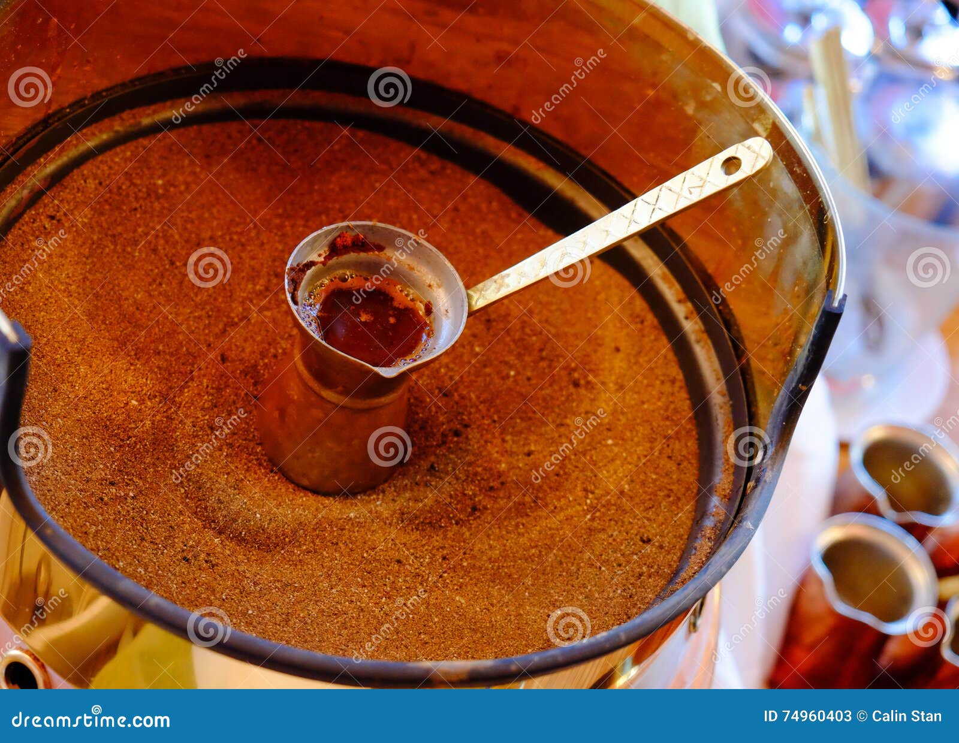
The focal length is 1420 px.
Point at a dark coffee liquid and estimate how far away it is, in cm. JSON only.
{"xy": [368, 319], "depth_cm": 51.7}
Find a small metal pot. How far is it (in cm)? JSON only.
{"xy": [855, 602], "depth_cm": 72.6}
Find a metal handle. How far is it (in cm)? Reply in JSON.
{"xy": [630, 220], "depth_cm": 49.3}
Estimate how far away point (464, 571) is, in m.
0.501
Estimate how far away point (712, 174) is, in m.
0.490
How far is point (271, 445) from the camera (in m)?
0.522
